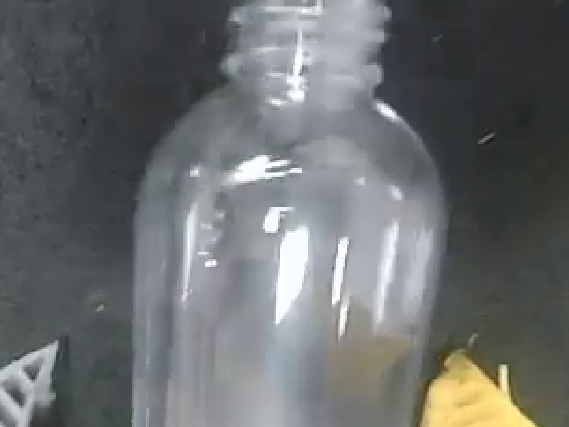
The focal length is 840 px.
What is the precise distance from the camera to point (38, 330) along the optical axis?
159 mm

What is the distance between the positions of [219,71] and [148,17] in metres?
0.015

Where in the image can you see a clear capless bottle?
(288, 334)

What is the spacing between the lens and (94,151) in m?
0.149

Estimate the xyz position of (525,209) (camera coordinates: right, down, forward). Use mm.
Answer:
(43, 0, 160)

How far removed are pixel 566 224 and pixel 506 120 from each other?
0.023m

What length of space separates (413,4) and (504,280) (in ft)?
0.177

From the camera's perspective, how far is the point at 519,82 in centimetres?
15.2

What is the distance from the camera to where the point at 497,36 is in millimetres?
149

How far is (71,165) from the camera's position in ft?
0.489

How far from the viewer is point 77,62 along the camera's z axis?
14.4 centimetres

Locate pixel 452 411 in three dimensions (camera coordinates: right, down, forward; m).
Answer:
(0.024, 0.029, 0.124)

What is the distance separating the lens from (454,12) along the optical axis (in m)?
0.147

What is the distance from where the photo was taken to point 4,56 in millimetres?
142

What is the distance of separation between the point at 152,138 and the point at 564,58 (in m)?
0.071
